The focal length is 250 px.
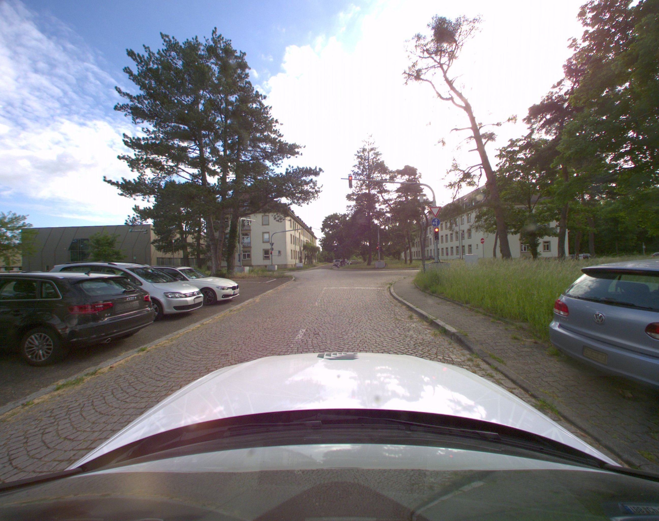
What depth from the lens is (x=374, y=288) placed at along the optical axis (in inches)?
535

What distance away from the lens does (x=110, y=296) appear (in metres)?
4.43

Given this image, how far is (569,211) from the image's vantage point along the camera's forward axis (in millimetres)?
23512

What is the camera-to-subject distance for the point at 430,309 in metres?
7.02

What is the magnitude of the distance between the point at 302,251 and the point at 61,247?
5170 centimetres

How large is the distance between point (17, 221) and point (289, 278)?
35938 millimetres

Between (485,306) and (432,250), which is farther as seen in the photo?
(432,250)

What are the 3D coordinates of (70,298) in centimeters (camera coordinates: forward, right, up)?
(405, -433, -64)

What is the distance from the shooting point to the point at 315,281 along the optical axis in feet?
60.1

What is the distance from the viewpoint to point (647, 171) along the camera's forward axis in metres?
14.0

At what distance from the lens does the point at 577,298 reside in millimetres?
3091

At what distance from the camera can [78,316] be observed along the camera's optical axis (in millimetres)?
4008

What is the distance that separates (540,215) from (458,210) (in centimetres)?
944

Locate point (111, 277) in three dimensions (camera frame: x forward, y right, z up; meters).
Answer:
(4.80, -4.32, -0.36)

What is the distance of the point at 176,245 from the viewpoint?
41.3 m

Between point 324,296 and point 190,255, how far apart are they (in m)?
39.8

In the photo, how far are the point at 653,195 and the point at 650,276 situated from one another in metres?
19.0

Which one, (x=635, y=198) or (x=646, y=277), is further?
(x=635, y=198)

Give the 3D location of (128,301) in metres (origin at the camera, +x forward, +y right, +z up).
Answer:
(4.67, -3.89, -0.80)

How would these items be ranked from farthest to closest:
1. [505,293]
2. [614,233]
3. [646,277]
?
[614,233]
[505,293]
[646,277]

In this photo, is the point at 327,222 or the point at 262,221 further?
the point at 327,222

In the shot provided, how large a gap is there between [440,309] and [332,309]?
3134mm

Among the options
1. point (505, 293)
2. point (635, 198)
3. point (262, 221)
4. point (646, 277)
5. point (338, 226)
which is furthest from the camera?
point (338, 226)
